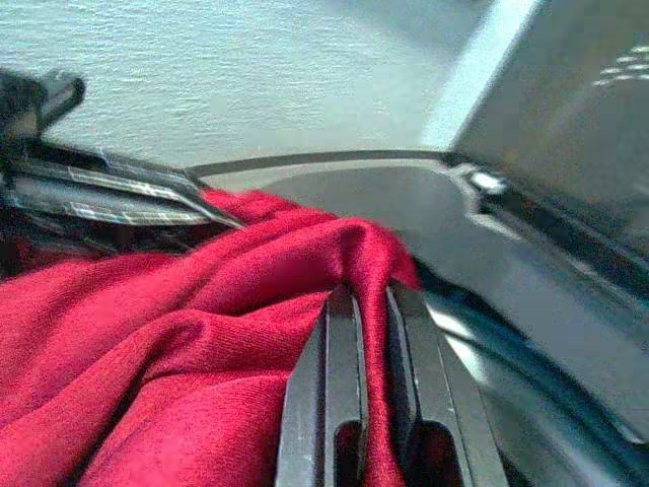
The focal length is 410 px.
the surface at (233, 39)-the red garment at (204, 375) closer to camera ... The red garment at (204, 375)
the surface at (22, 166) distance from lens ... 121 millimetres
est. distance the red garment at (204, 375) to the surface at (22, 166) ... 86 millimetres
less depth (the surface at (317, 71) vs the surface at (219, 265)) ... The surface at (219, 265)
